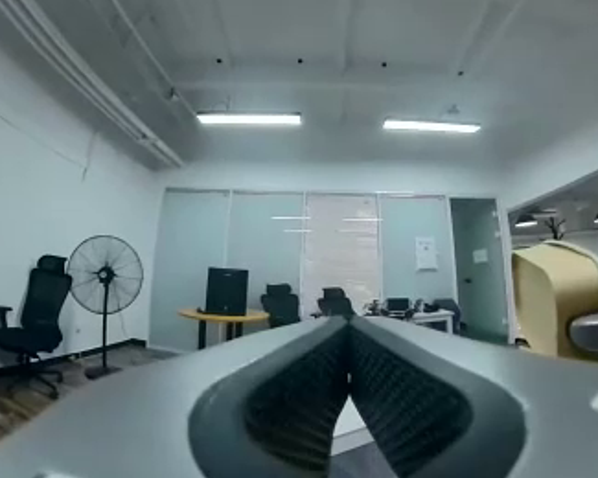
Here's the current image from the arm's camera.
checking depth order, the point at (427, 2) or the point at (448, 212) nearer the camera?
the point at (427, 2)

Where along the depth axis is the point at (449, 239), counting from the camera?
about 3.92 meters

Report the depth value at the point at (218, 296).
about 3.03 meters

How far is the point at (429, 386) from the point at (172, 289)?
about 4.52 meters

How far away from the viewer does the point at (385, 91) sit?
about 3.43 meters

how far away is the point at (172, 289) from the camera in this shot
about 4.10 meters

